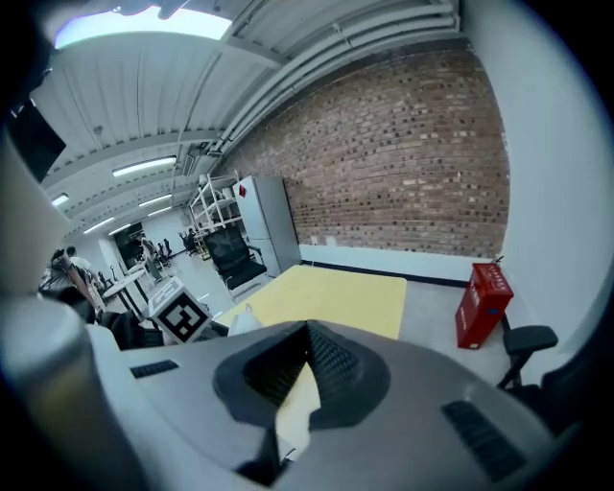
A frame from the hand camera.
**Question:** How far are pixel <406, 229> and pixel <216, 219> from each other?
a. 4.1 metres b. 2.4 metres c. 11.3 metres d. 6.8 metres
**Answer:** a

**Question:** How far are pixel <173, 244> and pixel <319, 154> from each other?
a. 0.6 metres b. 1.3 metres c. 5.9 metres d. 2.7 metres
**Answer:** c

**Question:** How far are pixel <215, 128> and pixel <294, 252> from each other?
a. 4.1 metres b. 6.2 metres c. 9.5 metres d. 2.7 metres
**Answer:** d

**Question:** Estimate the distance between the camera and pixel <310, 196>.
a. 3.6 metres b. 1.8 metres
**Answer:** b

